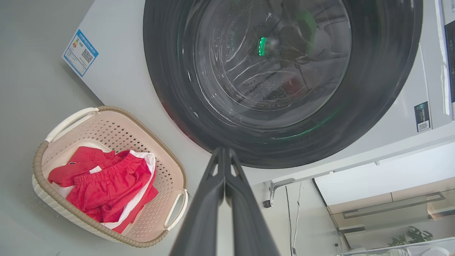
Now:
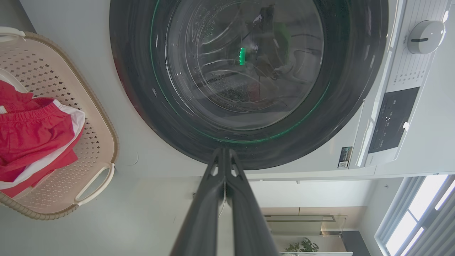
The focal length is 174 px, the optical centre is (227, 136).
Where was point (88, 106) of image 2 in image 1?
[155, 147]
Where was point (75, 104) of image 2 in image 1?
[145, 148]
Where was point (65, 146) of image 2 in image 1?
[147, 184]
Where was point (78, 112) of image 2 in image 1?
[149, 154]
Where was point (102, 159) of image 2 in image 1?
[176, 188]
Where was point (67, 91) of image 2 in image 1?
[137, 140]
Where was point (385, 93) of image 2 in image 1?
[445, 26]
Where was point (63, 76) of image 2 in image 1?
[131, 130]
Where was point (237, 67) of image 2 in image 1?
[266, 68]
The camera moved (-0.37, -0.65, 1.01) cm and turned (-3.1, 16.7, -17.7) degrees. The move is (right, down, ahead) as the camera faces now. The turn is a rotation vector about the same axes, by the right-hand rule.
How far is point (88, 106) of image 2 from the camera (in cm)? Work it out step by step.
Match in image 1: (155, 147)
Lens distortion: small
Without the rotation = (155, 147) rotated by (3.1, -16.7, 17.7) degrees = (88, 103)
Disparity in y = 103 - 106 = -3 px, too small to triangulate
Estimated depth ≈ 36.5 cm
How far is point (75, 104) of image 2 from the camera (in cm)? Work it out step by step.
Match in image 1: (145, 148)
Lens distortion: too large to triangulate
Estimated depth ≈ 35.7 cm
